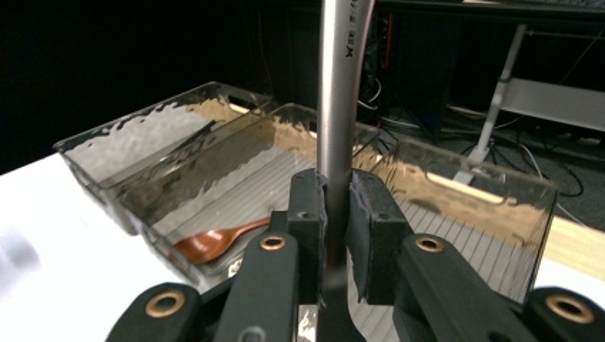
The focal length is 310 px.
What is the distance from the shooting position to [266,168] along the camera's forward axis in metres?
0.458

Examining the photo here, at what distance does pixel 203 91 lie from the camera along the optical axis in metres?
0.550

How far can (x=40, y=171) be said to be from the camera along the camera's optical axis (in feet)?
1.637

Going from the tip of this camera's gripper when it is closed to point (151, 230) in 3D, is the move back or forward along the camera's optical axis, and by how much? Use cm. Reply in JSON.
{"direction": "forward", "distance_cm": 16.3}

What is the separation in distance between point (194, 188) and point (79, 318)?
0.180 metres

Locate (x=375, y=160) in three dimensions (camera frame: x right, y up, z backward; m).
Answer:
(0.091, 0.013, -0.384)

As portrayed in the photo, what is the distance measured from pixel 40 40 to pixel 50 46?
0.017 m

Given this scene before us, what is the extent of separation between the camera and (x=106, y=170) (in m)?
0.461

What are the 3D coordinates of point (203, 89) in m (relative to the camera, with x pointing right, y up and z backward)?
(-0.175, 0.145, -0.548)

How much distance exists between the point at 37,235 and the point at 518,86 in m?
1.666

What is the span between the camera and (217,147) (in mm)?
417

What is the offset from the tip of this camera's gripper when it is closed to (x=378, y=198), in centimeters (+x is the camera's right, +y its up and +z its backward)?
(1.2, -0.1, 3.0)

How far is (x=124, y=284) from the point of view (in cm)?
31.7

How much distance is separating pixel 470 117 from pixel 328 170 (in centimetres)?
205.9

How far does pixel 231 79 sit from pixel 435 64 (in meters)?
0.967

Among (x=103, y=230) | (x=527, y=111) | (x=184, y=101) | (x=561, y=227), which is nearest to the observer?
(x=561, y=227)

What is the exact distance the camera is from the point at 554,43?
4.517 feet

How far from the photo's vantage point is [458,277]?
59mm

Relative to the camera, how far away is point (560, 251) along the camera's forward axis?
322mm

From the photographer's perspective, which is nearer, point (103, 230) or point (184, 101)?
point (103, 230)

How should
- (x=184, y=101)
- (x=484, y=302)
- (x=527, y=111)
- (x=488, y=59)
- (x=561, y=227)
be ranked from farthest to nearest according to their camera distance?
1. (x=488, y=59)
2. (x=527, y=111)
3. (x=184, y=101)
4. (x=561, y=227)
5. (x=484, y=302)

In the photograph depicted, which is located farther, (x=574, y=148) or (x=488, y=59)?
(x=488, y=59)

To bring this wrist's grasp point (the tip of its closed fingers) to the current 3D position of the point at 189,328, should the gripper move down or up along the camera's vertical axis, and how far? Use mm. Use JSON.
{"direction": "down", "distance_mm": 19}

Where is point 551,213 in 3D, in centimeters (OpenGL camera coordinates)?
(21.1, -3.6, -26.0)

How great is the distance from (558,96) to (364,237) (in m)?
1.651

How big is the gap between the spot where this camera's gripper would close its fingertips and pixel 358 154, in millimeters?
244
